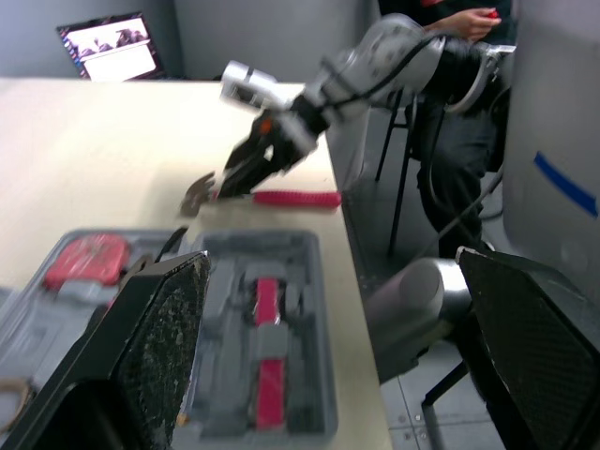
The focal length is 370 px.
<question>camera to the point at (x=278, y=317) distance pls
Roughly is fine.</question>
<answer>11 inches</answer>
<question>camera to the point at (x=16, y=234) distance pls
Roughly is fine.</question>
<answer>14 inches</answer>
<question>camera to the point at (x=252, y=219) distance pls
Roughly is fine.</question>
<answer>15 inches</answer>
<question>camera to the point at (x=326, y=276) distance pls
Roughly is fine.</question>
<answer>13 inches</answer>
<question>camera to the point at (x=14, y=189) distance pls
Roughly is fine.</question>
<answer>17 inches</answer>
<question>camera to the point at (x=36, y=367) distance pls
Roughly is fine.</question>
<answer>10 inches</answer>
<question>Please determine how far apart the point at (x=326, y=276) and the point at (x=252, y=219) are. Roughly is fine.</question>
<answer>4 inches</answer>
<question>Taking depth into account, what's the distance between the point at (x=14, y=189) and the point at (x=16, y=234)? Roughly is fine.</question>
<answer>4 inches</answer>
